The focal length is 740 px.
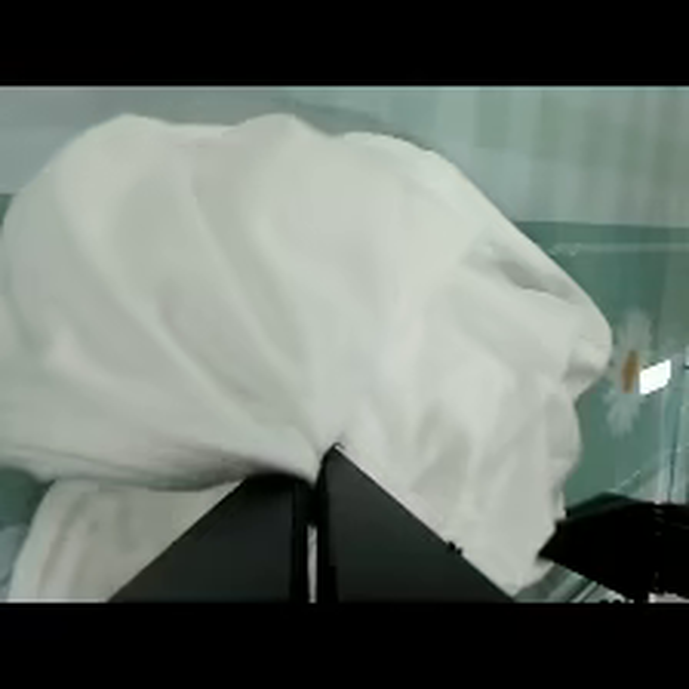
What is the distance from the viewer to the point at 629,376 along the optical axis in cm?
66.4

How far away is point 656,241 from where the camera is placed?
0.682 m

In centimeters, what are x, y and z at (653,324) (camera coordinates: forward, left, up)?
(70.3, -31.7, 3.1)

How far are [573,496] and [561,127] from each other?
11.36 inches

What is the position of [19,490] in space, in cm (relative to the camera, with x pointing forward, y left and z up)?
(22.9, 9.3, -4.2)

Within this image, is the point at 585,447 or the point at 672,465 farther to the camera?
the point at 672,465

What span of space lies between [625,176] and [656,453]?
30.5cm

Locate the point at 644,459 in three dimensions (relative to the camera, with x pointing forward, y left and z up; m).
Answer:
(0.728, -0.319, -0.102)

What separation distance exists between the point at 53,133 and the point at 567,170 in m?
0.390

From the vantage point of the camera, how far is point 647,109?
625 mm

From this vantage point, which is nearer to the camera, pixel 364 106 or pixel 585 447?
pixel 364 106

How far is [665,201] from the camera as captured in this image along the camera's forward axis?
69.0 centimetres

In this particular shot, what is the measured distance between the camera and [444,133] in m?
0.387

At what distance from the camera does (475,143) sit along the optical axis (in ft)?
1.352

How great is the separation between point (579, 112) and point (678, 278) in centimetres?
30.8

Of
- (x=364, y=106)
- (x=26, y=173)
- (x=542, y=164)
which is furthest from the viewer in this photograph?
(x=542, y=164)

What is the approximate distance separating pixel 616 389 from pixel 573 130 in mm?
240

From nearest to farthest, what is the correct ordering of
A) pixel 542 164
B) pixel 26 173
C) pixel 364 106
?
pixel 26 173 → pixel 364 106 → pixel 542 164

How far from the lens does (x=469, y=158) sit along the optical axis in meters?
0.410

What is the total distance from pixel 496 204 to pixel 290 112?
186 millimetres

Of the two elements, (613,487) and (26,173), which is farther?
(613,487)

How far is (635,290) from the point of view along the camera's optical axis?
0.652 m

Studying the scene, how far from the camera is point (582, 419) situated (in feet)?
1.936
